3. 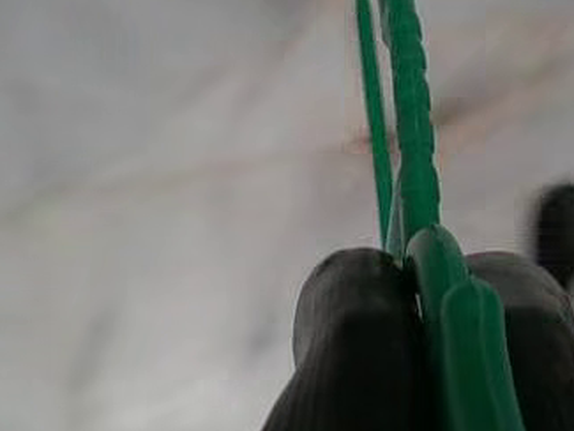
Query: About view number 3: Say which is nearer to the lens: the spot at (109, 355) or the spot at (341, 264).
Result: the spot at (341, 264)
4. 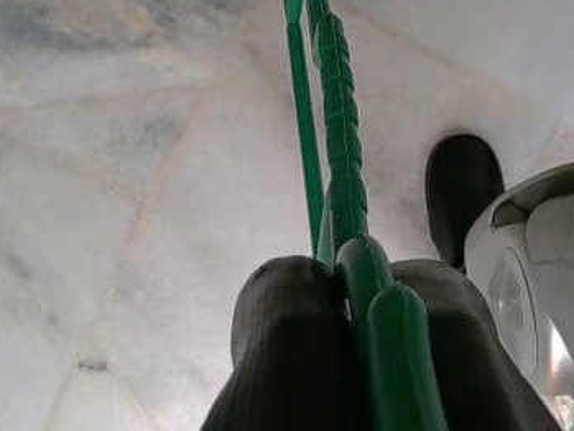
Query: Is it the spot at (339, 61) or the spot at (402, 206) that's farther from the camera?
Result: the spot at (402, 206)
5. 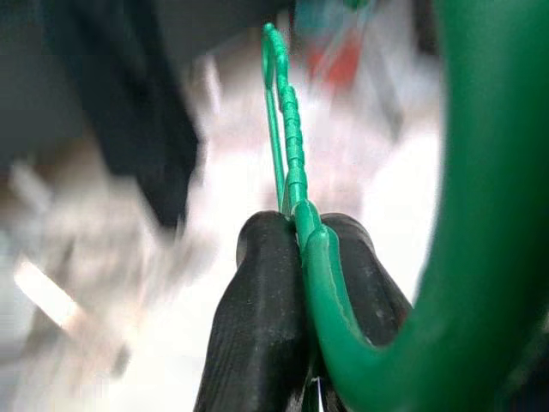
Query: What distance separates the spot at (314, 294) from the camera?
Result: 63 millimetres
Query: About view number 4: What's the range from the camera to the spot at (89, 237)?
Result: 676 millimetres
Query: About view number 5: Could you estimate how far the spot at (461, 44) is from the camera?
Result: 55 millimetres
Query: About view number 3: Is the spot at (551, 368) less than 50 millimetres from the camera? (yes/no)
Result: no
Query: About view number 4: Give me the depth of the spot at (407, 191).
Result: 616 millimetres
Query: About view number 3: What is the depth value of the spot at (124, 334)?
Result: 698 millimetres
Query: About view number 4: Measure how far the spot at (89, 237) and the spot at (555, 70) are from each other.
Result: 467 millimetres
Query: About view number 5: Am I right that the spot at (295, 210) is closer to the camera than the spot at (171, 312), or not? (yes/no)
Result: yes
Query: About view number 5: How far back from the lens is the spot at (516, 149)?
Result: 48 millimetres
